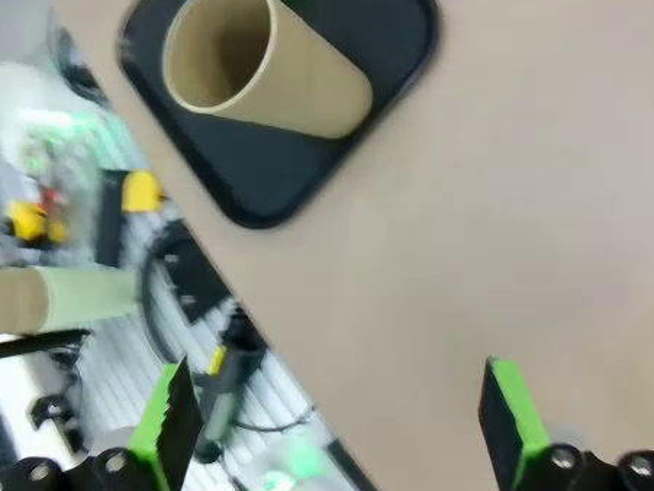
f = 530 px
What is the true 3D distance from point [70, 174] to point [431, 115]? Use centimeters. About 67.2cm
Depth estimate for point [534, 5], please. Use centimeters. About 35.3cm
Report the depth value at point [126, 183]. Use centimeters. About 74.7cm
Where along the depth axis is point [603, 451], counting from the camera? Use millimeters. About 334mm
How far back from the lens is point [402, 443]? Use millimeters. About 407mm
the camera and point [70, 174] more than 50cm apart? Yes
